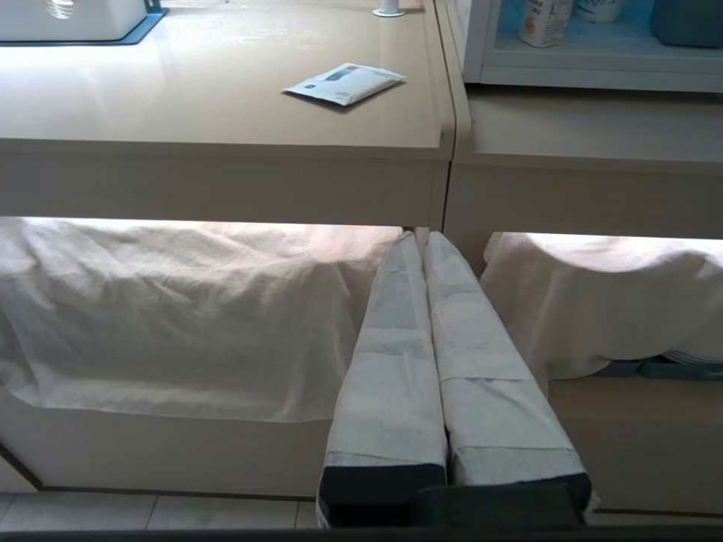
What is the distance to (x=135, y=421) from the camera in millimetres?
893

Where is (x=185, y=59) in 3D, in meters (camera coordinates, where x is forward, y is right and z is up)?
(0.688, -0.242, 0.291)

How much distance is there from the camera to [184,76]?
64.5 centimetres

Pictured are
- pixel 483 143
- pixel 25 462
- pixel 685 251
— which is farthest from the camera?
pixel 25 462

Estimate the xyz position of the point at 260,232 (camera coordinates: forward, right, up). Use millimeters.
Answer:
(856, -173, 66)

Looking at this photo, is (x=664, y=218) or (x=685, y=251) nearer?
(x=664, y=218)

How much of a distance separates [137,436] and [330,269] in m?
0.511

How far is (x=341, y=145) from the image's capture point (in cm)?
50.0

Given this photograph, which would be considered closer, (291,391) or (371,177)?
(371,177)

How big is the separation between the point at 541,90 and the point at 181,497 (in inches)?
43.49

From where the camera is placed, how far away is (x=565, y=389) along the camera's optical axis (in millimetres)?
857

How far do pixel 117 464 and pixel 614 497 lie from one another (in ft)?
3.435

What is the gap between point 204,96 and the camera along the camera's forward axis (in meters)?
0.594

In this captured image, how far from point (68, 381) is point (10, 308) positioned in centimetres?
15.7

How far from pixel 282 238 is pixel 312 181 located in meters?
0.321

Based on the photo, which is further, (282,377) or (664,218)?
(282,377)

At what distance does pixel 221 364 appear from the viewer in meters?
0.856

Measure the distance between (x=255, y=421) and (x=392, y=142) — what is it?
0.570 m

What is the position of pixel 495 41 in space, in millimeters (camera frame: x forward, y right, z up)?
(570, 156, 268)

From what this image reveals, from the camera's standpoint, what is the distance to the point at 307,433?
0.887 meters

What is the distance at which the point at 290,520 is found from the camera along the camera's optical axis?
3.563 feet

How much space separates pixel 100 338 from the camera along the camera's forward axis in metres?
0.868

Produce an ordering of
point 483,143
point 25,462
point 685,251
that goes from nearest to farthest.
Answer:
point 483,143
point 685,251
point 25,462
